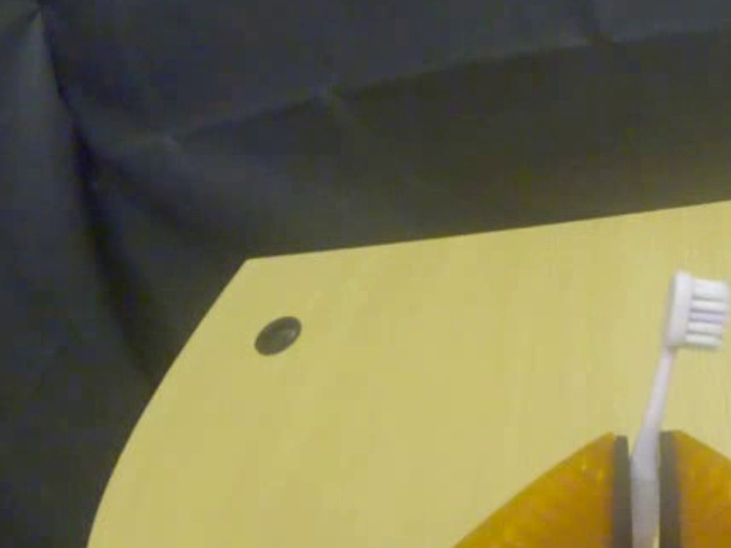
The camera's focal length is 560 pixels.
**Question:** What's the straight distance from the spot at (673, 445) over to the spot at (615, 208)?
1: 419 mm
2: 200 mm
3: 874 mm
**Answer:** 1

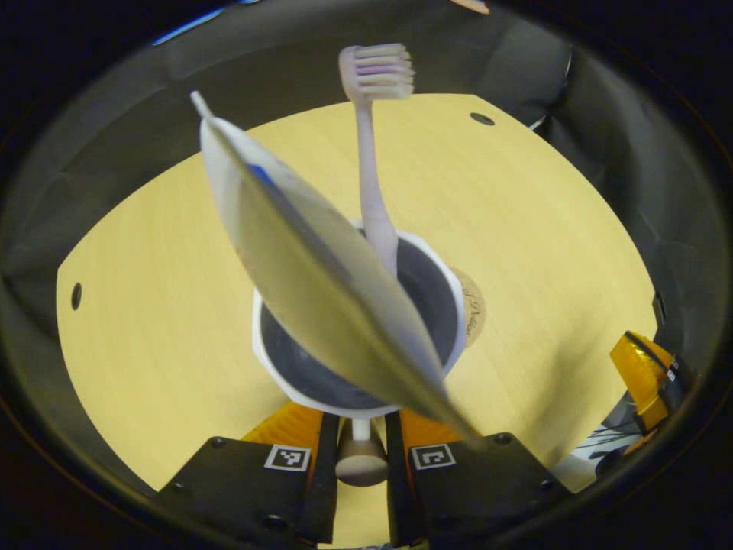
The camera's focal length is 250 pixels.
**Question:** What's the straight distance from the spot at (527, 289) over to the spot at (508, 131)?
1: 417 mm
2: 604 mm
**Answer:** 1

